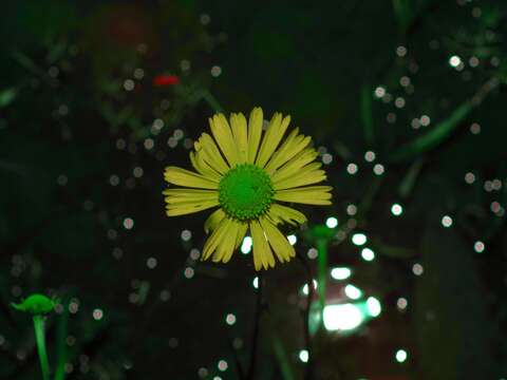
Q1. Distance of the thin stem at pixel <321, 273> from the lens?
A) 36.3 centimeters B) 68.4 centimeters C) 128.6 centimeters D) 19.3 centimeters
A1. D) 19.3 centimeters

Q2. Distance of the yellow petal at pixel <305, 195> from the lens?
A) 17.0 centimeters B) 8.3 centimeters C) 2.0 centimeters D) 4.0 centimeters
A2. A) 17.0 centimeters

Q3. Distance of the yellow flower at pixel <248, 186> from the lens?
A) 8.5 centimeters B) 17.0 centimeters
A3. B) 17.0 centimeters

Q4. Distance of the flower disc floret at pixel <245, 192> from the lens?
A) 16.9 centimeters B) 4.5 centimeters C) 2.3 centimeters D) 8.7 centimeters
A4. A) 16.9 centimeters

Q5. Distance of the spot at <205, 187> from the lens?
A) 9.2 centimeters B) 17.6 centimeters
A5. B) 17.6 centimeters

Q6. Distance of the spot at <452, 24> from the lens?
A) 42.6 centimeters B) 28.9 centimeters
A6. B) 28.9 centimeters

